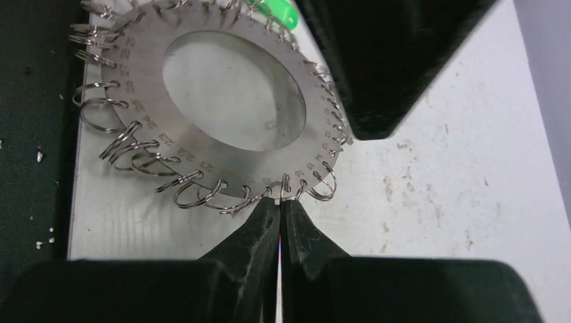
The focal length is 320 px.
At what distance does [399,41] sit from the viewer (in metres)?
0.08

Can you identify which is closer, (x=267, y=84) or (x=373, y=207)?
(x=267, y=84)

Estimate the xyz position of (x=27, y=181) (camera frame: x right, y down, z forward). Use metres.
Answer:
(-0.109, 0.008, 0.135)

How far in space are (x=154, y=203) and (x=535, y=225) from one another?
51.0 centimetres

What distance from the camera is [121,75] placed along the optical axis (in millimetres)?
158

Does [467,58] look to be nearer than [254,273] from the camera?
No

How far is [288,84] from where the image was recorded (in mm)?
227

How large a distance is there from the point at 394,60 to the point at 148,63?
0.440 ft

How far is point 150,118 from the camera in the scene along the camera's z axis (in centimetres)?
15.7

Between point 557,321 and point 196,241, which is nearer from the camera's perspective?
point 196,241

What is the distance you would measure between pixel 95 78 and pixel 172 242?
91 millimetres

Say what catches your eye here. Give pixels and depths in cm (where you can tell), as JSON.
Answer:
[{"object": "keyring", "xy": [144, 55]}, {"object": "green key", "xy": [274, 7], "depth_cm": 23.1}]

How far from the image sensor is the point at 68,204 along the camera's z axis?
142 millimetres

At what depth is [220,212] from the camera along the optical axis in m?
0.18

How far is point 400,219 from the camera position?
274 millimetres

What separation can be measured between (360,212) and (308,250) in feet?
0.56

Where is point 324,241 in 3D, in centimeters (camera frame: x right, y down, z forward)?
(1.1, 2.3, 9.3)

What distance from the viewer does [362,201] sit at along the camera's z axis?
0.826 ft
